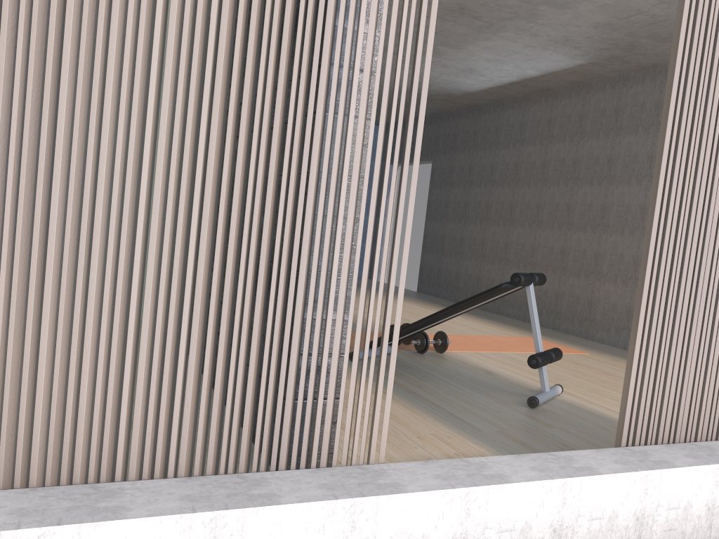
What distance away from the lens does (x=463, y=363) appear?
180 inches

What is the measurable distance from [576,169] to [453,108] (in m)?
2.69

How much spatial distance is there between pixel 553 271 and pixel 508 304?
2.87ft

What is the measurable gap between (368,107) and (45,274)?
1233 mm

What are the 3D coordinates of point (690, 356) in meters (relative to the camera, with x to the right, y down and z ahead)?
(1.20, 0.31, 2.26)

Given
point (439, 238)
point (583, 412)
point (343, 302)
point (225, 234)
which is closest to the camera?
point (225, 234)

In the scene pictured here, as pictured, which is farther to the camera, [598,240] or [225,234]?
[598,240]

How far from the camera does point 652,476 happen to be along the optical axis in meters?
1.93

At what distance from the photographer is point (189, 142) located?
144cm

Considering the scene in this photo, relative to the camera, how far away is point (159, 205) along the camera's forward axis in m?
1.43

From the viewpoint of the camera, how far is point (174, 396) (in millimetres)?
1544

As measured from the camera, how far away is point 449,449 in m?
2.68

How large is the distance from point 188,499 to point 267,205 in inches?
27.7

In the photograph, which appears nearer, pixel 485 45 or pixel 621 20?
pixel 621 20

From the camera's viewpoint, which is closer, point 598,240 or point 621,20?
point 621,20

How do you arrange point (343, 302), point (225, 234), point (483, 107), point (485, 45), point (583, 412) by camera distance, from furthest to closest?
point (483, 107)
point (485, 45)
point (583, 412)
point (343, 302)
point (225, 234)

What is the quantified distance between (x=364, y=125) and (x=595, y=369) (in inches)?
155

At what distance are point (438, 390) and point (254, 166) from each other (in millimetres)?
2486

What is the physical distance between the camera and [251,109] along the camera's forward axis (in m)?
1.52

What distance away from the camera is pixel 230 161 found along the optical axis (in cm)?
151

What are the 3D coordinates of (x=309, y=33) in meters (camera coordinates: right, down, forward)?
(-0.12, -0.58, 1.53)

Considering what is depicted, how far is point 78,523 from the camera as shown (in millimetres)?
1234

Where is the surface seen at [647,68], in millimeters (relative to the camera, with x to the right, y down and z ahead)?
(2825, -1972, 6103)
